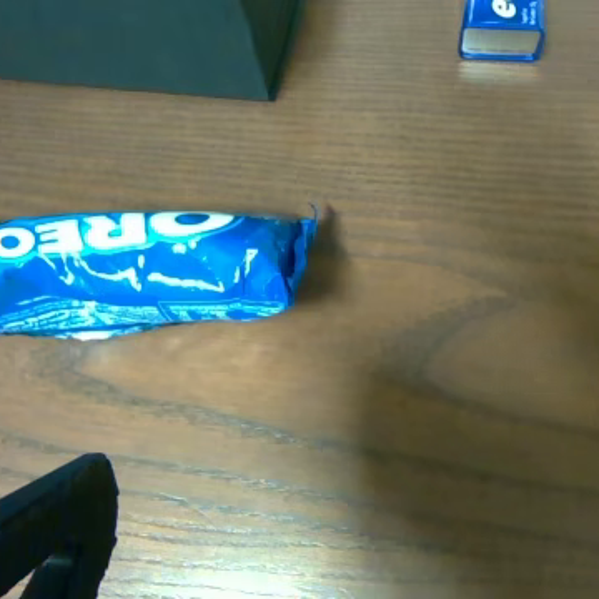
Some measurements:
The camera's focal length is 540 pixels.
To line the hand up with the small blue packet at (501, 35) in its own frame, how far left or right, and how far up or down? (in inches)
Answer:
2.4 in to the right, then 3.1 in up
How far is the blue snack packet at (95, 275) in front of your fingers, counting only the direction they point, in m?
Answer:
0.097 m
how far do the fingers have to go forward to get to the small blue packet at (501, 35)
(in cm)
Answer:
20.8 cm
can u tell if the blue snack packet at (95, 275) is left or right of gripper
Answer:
Left
